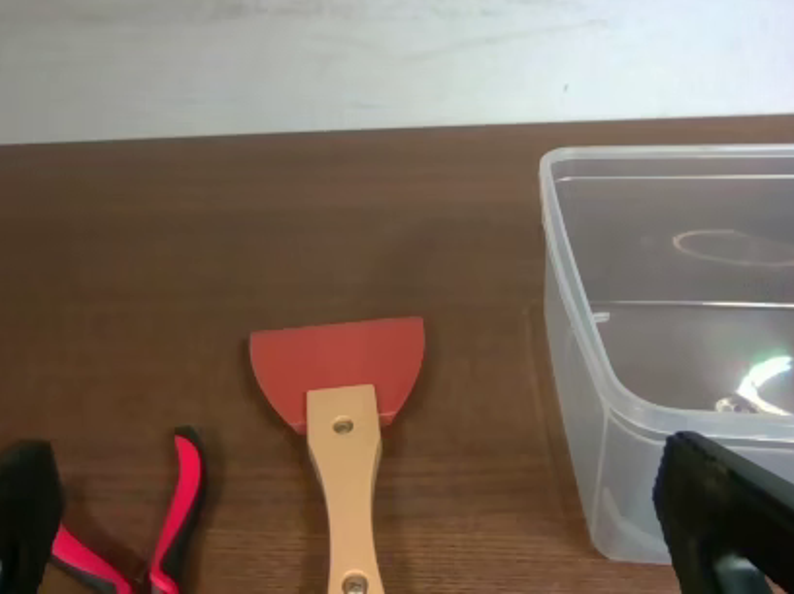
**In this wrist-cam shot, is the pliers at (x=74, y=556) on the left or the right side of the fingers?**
Left.

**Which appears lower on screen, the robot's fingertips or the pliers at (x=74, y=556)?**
The pliers at (x=74, y=556).

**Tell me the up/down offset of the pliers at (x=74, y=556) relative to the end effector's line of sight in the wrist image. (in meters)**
Down by 0.15 m.

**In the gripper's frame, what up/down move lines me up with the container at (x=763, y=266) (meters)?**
Down by 0.09 m.

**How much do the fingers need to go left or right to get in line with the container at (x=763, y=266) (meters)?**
Right by 0.22 m.

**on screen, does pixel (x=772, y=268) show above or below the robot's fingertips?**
Above.

